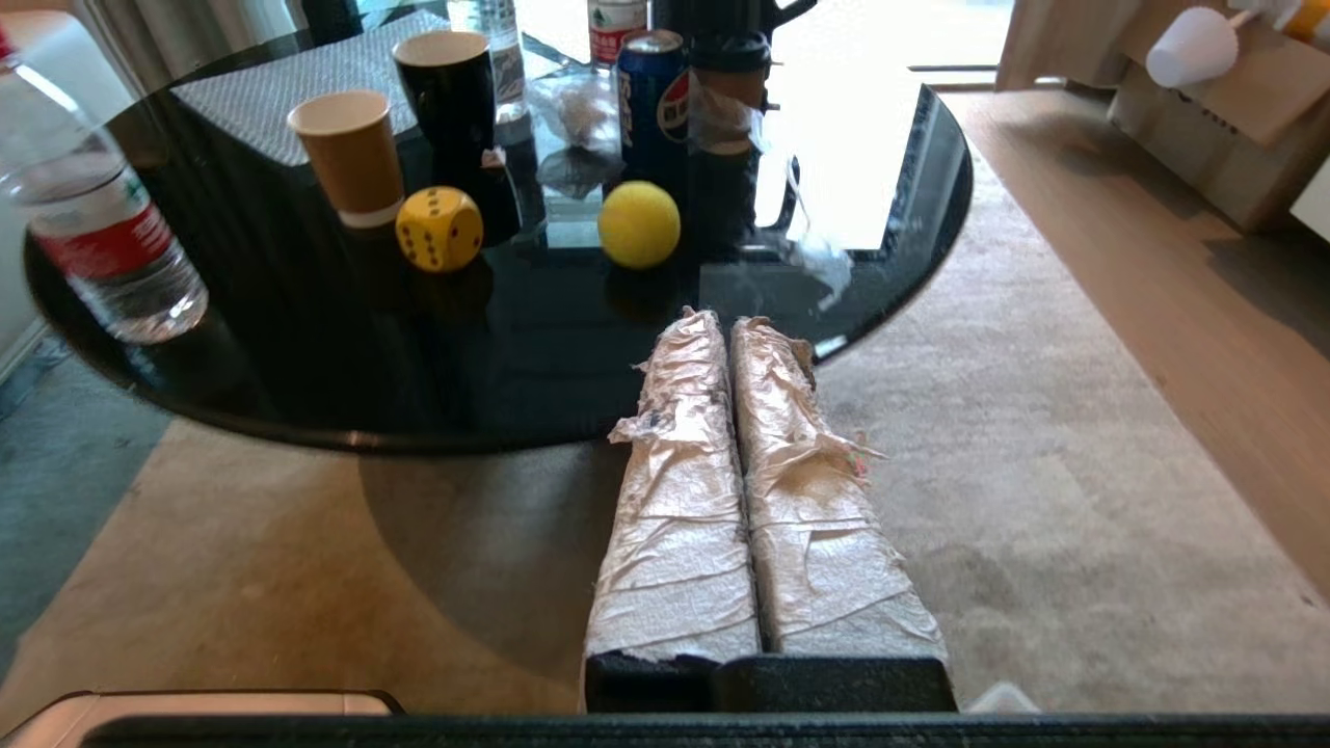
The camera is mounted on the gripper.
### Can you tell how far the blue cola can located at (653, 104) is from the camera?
Looks like 60.9 centimetres.

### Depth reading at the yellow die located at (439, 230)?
52.2 centimetres or so.

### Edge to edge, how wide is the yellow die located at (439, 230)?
Approximately 6.9 centimetres.

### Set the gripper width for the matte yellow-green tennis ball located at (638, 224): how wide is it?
I'd put it at 6.4 centimetres.

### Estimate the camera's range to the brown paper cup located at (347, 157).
55.1 centimetres, roughly.

